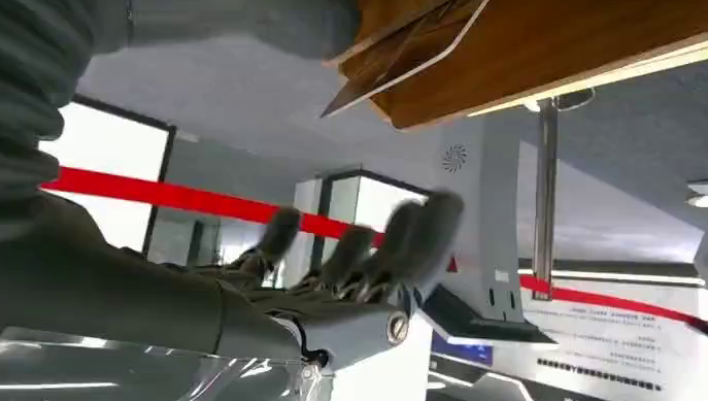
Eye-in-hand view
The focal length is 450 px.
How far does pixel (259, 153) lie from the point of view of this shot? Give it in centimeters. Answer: 342.6 cm
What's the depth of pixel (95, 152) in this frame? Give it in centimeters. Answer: 276.6 cm
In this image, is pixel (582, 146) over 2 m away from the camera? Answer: yes
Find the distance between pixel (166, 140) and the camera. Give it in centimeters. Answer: 302.1 cm
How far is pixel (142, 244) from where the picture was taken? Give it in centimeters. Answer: 271.5 cm
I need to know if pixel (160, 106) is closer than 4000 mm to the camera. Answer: yes
